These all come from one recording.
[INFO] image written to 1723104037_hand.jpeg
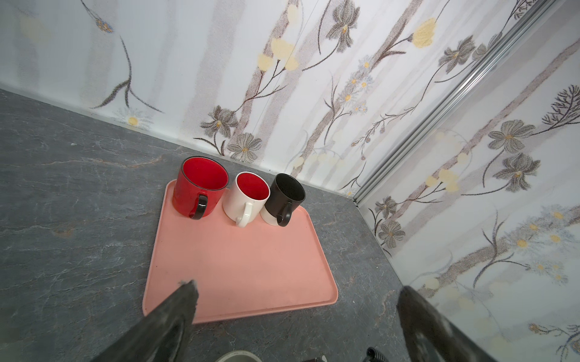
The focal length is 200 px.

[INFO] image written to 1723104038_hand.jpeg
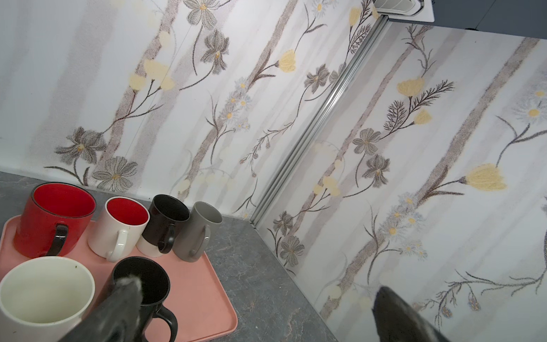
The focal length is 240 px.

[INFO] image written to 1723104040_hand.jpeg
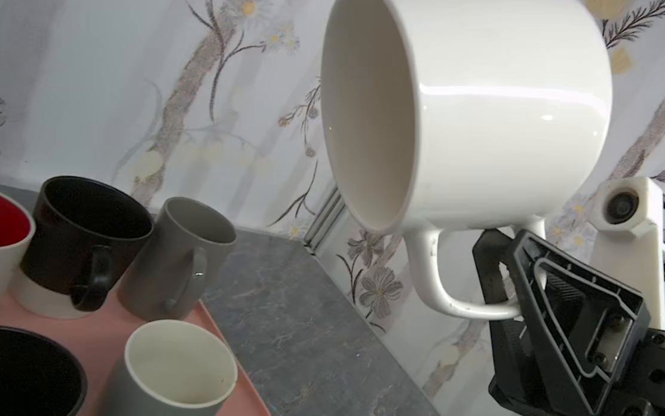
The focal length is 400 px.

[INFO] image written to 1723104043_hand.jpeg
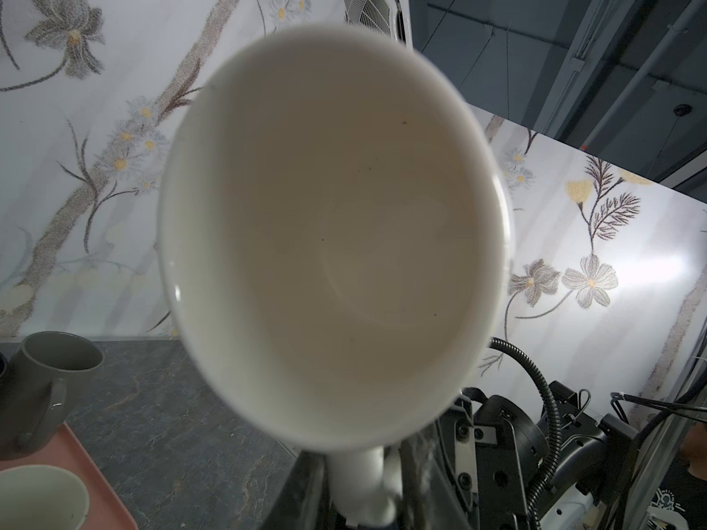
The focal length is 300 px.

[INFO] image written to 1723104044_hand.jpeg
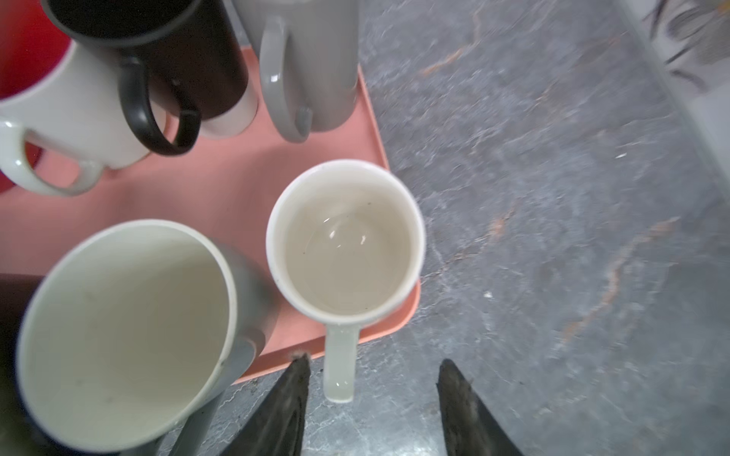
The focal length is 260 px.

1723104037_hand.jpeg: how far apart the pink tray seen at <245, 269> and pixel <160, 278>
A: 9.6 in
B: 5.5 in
B
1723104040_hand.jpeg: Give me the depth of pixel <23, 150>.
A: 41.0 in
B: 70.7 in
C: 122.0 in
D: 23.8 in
D
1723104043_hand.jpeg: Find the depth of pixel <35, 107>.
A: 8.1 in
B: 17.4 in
B
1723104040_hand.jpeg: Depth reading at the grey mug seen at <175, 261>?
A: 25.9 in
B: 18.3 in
B
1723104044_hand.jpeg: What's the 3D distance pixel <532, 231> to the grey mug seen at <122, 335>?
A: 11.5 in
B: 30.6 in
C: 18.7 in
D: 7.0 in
A
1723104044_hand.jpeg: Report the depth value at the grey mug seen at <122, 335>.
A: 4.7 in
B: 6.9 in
A
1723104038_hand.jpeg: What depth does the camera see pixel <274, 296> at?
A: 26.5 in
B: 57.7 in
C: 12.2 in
A
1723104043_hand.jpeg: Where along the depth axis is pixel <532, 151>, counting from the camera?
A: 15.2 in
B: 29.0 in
B
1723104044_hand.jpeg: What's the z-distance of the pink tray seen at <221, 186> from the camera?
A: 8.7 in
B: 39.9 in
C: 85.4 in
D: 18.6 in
A
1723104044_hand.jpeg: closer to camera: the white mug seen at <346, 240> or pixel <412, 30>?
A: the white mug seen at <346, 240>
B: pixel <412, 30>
A
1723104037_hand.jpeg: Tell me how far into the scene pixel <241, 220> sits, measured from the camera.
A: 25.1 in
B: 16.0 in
B
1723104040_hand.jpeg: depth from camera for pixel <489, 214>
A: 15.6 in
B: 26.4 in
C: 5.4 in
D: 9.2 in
C
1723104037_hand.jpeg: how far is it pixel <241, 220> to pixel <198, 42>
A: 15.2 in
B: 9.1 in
A
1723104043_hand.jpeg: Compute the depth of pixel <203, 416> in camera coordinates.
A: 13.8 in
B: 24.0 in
B
